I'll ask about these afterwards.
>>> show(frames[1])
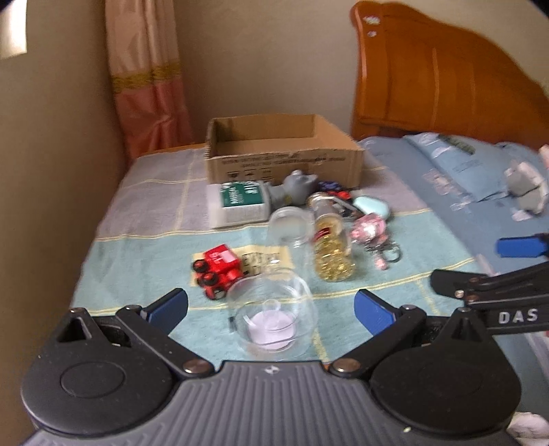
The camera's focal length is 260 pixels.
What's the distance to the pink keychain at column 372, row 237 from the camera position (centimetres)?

about 32.0 centimetres

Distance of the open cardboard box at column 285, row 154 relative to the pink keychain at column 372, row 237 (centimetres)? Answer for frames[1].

about 17.2 centimetres

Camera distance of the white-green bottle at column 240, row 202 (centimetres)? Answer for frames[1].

about 33.4 centimetres

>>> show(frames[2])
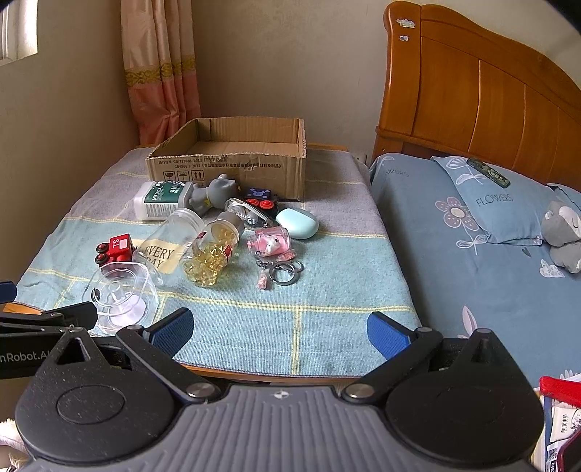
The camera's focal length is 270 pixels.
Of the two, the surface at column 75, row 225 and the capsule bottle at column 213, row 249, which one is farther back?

the surface at column 75, row 225

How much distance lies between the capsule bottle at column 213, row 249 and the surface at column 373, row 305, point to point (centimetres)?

about 19.2 centimetres

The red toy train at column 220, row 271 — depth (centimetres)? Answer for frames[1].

about 26.0 centimetres

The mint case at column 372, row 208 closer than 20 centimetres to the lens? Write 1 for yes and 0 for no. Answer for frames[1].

0

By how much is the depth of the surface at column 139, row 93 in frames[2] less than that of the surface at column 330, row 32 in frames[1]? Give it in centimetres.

12.4 centimetres

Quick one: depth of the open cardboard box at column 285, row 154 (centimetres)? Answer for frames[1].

about 36.6 centimetres

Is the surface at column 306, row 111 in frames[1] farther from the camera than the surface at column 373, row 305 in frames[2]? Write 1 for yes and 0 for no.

1

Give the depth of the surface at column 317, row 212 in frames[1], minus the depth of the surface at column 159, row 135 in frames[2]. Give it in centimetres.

-47.8 centimetres

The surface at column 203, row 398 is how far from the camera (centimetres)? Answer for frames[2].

about 5.4 centimetres

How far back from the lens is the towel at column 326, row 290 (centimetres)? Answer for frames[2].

about 30.1 centimetres

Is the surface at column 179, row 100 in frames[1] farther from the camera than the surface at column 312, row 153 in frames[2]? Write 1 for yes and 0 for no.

1

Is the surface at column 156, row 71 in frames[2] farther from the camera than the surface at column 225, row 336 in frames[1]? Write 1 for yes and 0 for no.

1

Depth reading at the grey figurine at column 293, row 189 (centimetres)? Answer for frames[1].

about 35.9 centimetres

